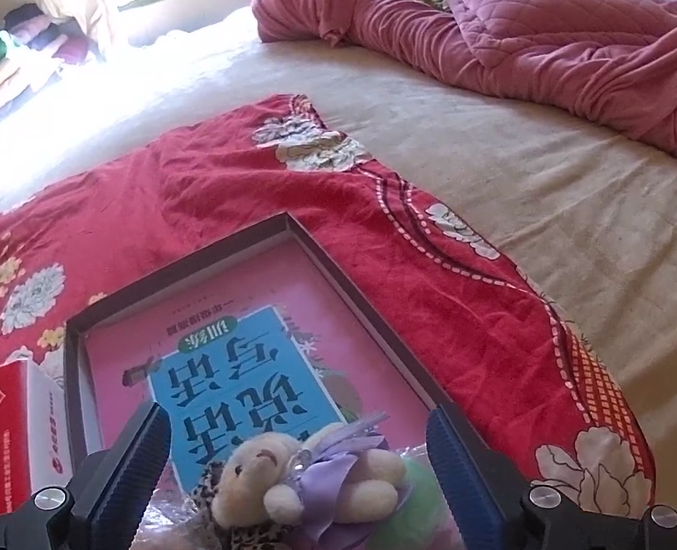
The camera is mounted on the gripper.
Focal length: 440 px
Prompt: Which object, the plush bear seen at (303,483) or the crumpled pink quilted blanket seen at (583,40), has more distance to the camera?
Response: the crumpled pink quilted blanket

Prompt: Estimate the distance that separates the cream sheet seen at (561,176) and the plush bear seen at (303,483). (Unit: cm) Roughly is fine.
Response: approximately 39 centimetres

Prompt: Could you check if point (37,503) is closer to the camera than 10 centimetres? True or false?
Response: true

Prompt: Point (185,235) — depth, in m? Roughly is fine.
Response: approximately 0.45 metres

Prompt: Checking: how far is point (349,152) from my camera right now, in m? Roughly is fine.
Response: approximately 0.52 metres

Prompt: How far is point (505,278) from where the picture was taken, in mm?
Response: approximately 315 millimetres

